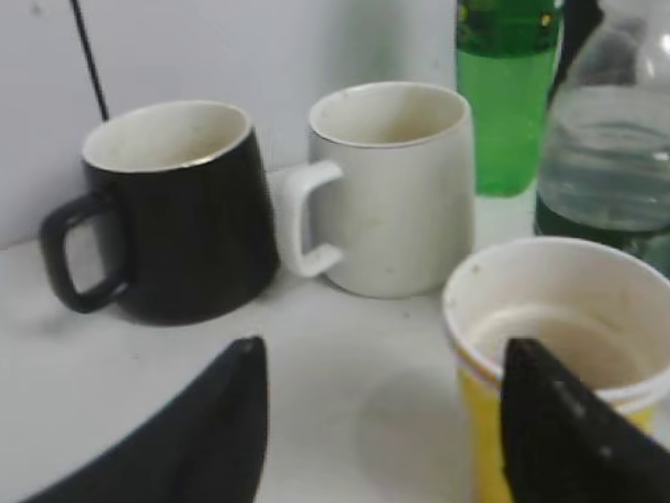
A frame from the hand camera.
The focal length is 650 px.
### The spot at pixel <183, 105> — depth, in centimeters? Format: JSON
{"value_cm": 35.6}

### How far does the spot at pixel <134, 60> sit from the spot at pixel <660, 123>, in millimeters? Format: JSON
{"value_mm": 296}

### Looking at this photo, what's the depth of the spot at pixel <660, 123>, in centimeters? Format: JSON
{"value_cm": 22.1}

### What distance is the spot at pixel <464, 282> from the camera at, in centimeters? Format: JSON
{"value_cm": 21.8}

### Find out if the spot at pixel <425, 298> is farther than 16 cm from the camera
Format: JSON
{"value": true}

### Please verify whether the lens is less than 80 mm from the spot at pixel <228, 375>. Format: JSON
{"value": false}

